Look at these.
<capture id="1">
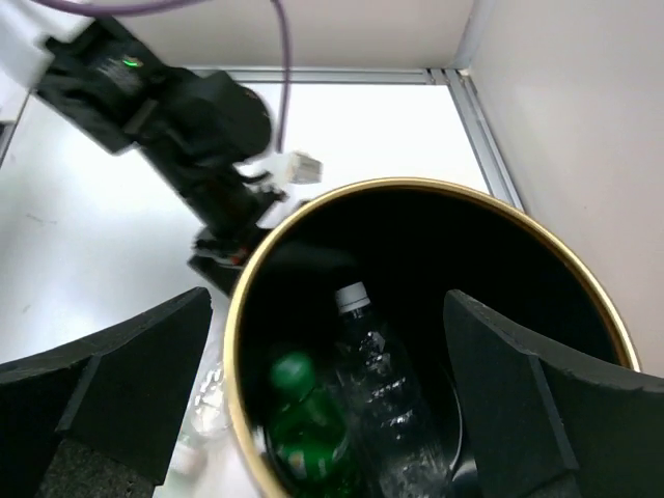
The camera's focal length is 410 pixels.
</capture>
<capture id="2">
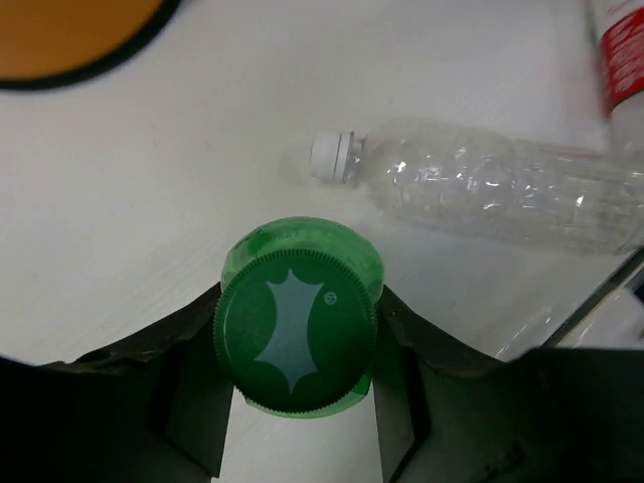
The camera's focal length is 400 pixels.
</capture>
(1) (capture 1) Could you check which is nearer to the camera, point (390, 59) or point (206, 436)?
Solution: point (206, 436)
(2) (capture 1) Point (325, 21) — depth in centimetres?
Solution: ~70.8 centimeters
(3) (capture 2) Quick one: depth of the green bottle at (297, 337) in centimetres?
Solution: ~9.0 centimeters
